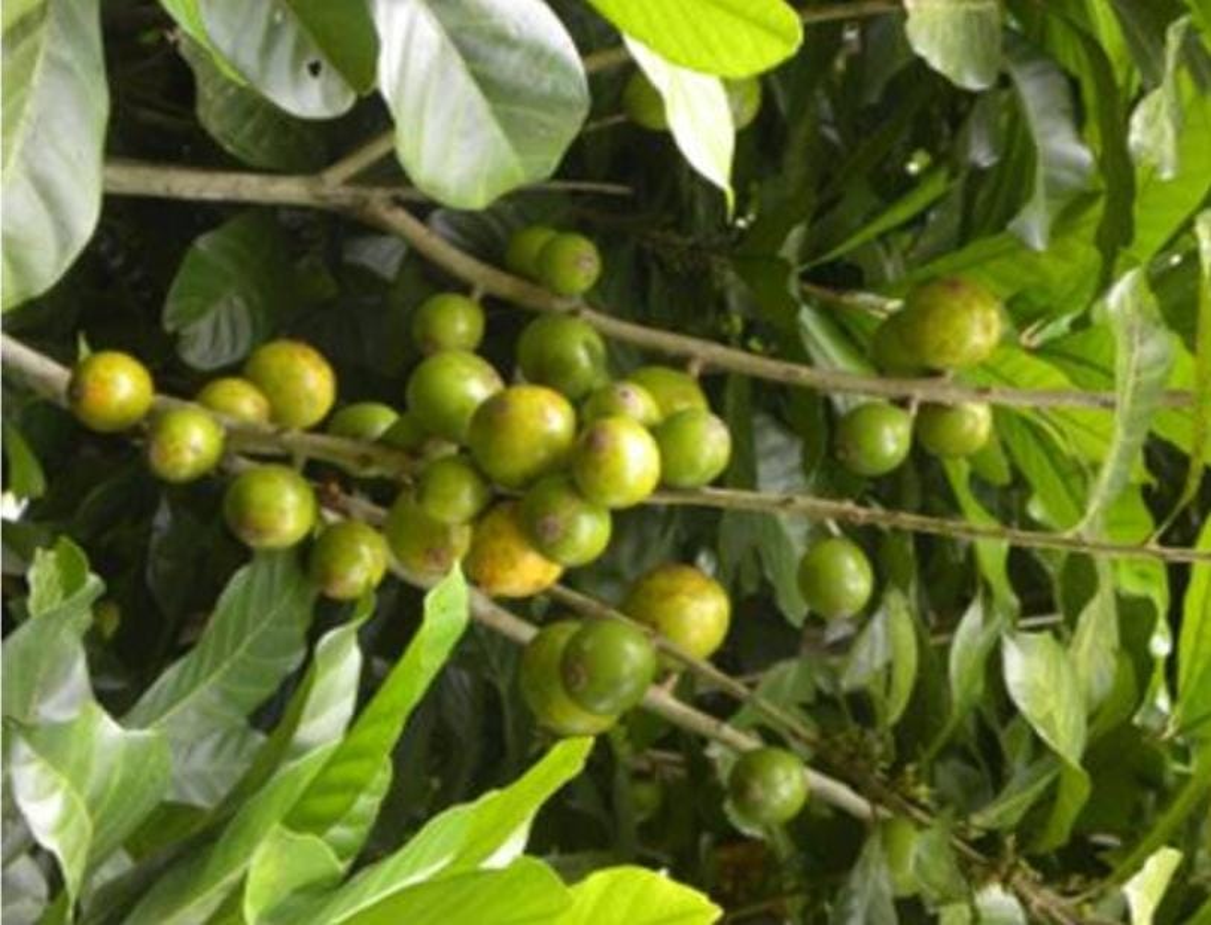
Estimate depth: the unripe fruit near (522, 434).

66.5 centimeters

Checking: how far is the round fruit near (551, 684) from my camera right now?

69.1 centimeters

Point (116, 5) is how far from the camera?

75.9 centimeters

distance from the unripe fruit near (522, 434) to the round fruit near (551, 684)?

6.4 centimeters

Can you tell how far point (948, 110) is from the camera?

78.8 centimeters

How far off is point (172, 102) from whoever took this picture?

82.0 centimeters

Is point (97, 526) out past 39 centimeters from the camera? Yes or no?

Yes

